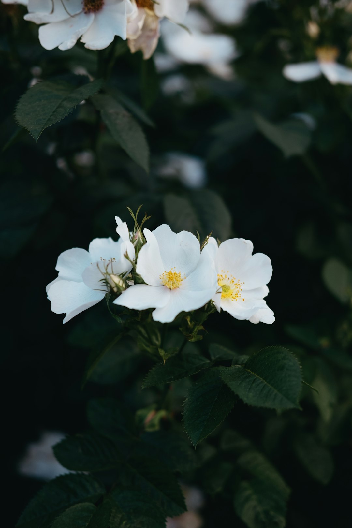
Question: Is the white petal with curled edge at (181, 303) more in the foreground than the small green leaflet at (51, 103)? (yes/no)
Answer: yes

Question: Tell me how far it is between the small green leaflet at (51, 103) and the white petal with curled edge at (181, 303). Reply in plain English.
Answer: The straight-line distance between the small green leaflet at (51, 103) and the white petal with curled edge at (181, 303) is 14.4 cm.

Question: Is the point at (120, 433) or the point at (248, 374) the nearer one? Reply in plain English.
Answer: Looking at the point at (120, 433) and the point at (248, 374), what sits nearer the lens is the point at (248, 374).

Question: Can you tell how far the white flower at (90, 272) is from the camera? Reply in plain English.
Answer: The camera is separated from the white flower at (90, 272) by 33.3 cm.

